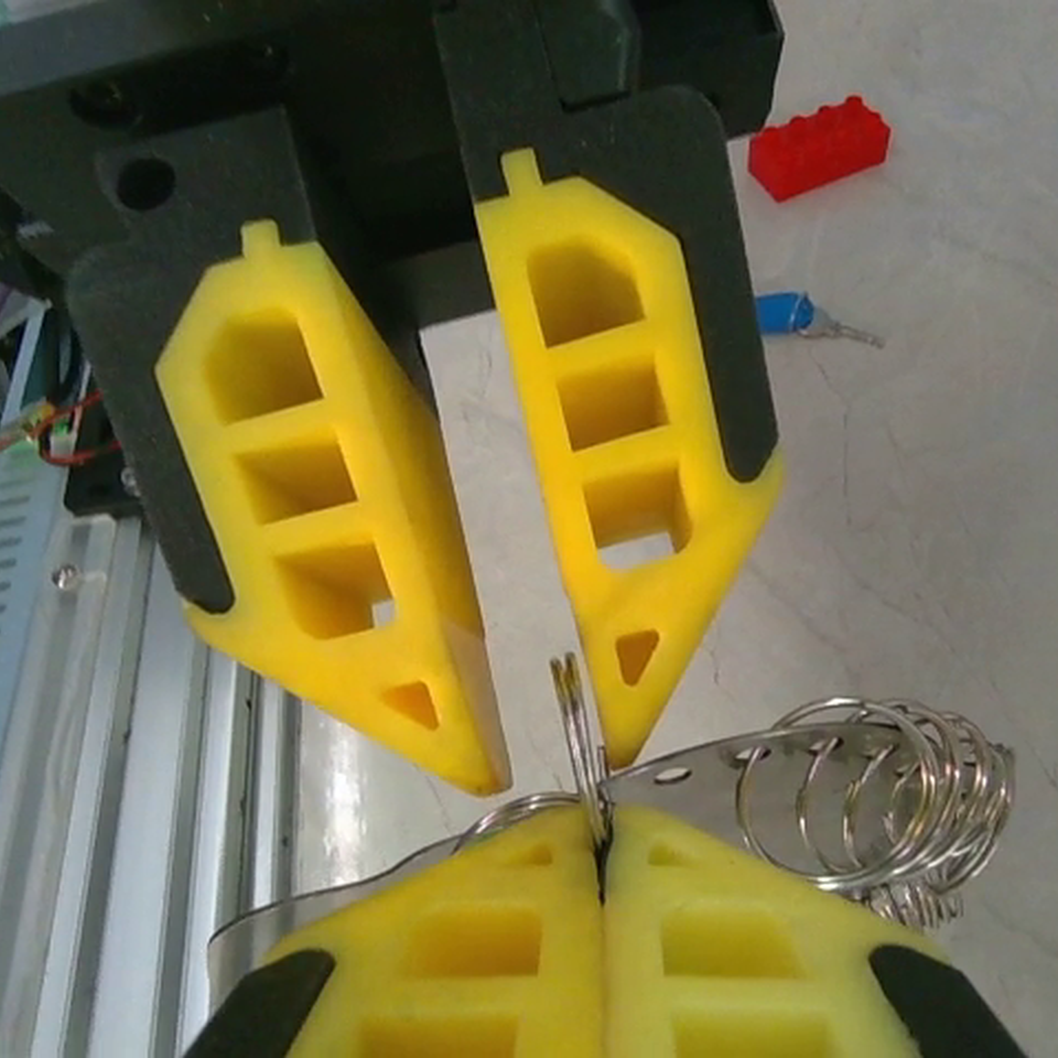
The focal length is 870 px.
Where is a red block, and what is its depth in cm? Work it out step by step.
Pixel: (840, 142)
Opposite edges: (750, 173), (884, 122)
Span in the image = √((884 − 750)² + (173 − 122)²) = 143 px
True span ≈ 6.9 cm
Distance = focal length × true span ÷ span in the image = 870 × 6.9 ÷ 143 = 42.0 cm
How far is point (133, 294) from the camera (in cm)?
8.7
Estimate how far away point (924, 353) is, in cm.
37.9
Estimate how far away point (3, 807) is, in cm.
31.3
